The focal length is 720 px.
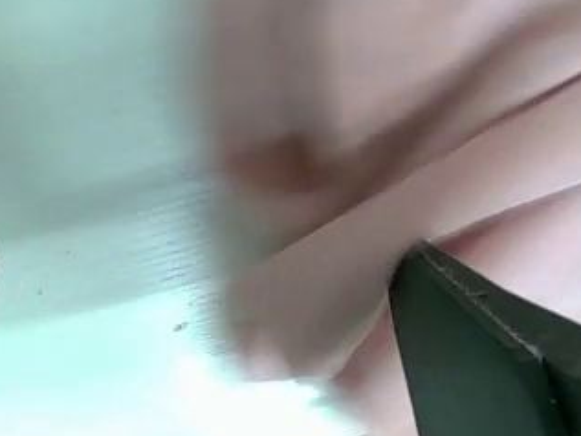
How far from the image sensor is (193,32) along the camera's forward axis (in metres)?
0.140

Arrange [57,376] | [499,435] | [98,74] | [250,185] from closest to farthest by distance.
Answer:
[499,435]
[98,74]
[250,185]
[57,376]

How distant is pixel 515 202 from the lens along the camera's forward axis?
0.167 meters

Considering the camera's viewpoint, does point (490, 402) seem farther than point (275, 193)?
No

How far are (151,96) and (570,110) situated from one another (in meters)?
0.089

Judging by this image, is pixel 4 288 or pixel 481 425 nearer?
pixel 481 425

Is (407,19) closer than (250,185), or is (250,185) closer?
(407,19)

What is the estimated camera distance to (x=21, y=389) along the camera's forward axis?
22.5 cm

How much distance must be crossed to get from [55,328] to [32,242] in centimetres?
4.1

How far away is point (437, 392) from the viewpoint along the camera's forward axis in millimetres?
124

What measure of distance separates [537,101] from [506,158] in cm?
1.4

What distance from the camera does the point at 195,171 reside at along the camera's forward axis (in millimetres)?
171

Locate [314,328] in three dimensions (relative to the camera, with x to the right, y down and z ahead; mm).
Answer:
(6, 28, 189)

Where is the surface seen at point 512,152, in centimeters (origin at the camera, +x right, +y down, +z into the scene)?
(4.7, -1.4, 16.0)

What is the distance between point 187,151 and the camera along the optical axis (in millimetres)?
165

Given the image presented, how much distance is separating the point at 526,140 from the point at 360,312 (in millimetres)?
57

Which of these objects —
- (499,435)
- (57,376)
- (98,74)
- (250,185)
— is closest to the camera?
(499,435)

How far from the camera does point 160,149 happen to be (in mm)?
162

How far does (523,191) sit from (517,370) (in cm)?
8.2

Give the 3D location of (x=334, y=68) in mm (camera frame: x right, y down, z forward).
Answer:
(9, -31, 151)

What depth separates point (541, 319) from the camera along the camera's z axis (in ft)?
0.334

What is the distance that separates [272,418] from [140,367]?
77 mm

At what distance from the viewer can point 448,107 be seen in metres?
0.158
